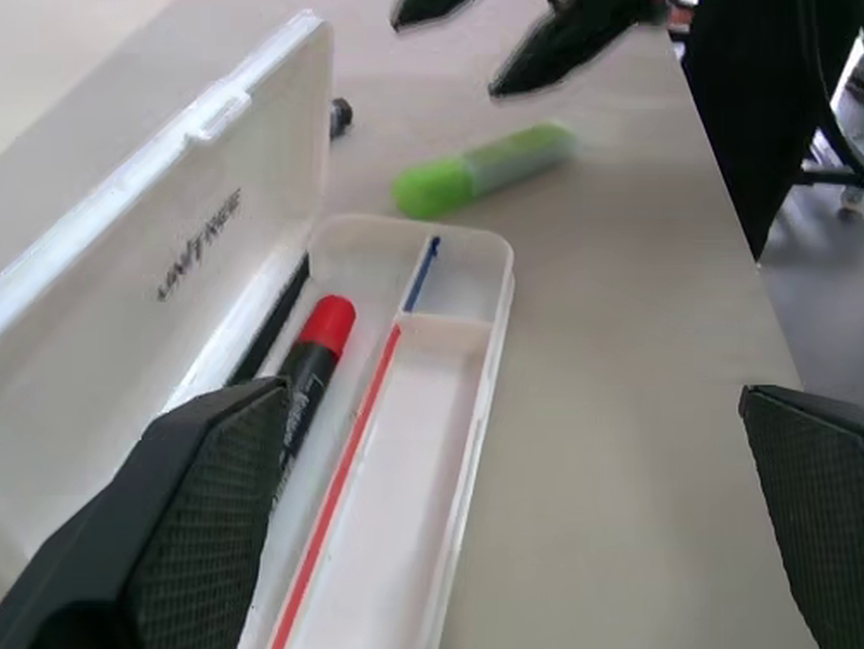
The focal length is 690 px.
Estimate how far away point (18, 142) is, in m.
0.356
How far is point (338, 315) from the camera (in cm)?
25.5
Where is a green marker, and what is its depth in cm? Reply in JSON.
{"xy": [432, 189], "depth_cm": 32.4}
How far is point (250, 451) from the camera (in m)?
0.084
